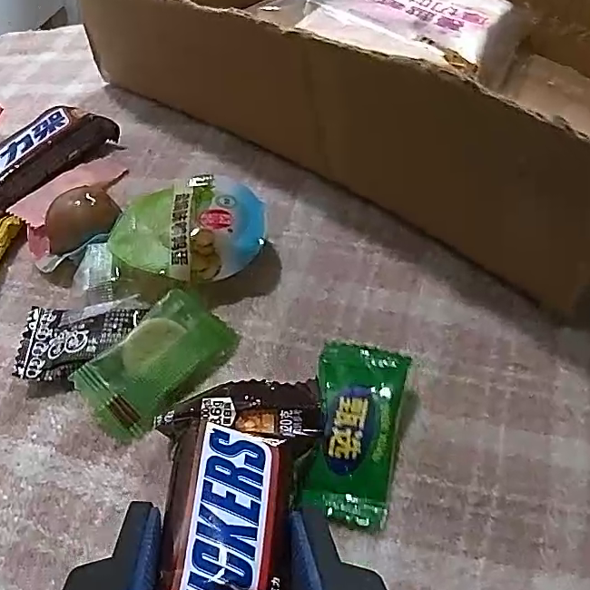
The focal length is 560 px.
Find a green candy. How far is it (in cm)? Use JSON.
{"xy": [363, 380], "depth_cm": 14.2}
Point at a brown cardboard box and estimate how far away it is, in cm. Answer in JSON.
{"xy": [535, 175], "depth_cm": 12.0}
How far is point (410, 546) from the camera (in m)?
0.125
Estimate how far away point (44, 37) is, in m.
0.319
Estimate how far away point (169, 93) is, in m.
0.226
